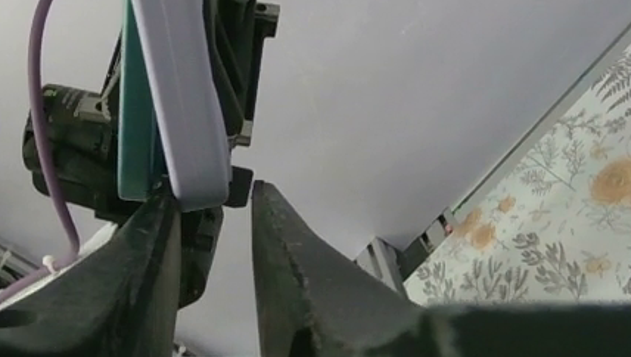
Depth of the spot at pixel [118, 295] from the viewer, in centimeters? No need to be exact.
Approx. 8 centimeters.
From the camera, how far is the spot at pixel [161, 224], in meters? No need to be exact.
Approx. 0.11 meters.
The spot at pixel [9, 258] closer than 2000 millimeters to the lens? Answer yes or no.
Yes.
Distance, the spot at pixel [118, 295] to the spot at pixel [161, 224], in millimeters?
Approx. 34 millimeters.
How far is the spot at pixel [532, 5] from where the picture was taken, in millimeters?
Approx. 726 millimeters.
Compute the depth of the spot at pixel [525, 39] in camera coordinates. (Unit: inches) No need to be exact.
Approx. 29 inches.
